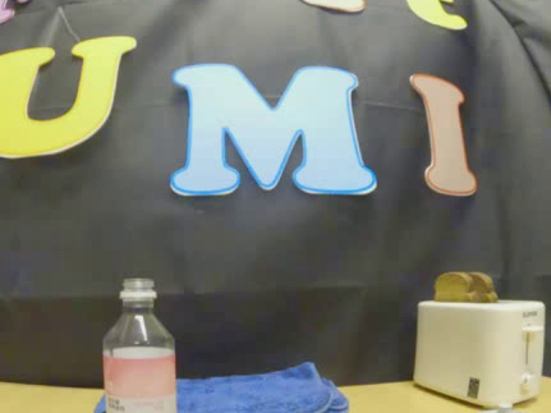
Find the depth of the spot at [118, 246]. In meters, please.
0.685 m.
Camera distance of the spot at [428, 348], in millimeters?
649 mm.
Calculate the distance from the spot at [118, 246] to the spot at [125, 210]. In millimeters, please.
76 mm.
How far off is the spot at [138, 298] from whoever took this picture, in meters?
0.335 m.
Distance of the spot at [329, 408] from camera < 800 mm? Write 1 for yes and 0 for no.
1
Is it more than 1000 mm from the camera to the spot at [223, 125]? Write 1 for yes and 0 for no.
0
